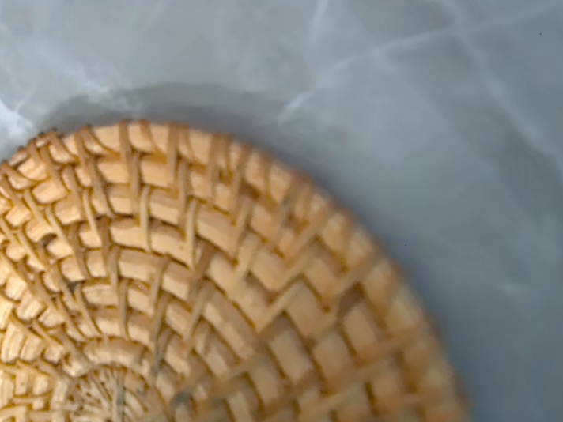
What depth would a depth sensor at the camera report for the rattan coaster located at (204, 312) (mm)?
Around 85 mm.
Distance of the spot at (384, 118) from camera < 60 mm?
No.
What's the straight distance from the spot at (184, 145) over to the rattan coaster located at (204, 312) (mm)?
Around 26 mm.
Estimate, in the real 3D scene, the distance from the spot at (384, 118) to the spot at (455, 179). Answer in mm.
Around 12 mm.
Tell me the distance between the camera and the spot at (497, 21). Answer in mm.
Around 82 mm.
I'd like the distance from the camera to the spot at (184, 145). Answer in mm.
Around 88 mm.
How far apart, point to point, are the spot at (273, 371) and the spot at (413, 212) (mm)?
Around 28 mm.
